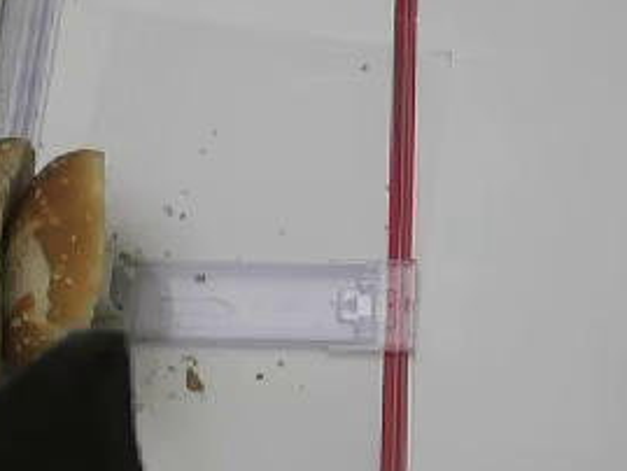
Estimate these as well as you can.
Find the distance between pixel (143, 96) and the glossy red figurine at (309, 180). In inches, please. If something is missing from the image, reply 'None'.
None

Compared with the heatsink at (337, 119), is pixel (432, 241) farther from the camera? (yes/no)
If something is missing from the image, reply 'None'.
None

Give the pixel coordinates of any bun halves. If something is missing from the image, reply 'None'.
(17, 259)

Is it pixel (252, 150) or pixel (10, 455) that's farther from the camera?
pixel (252, 150)

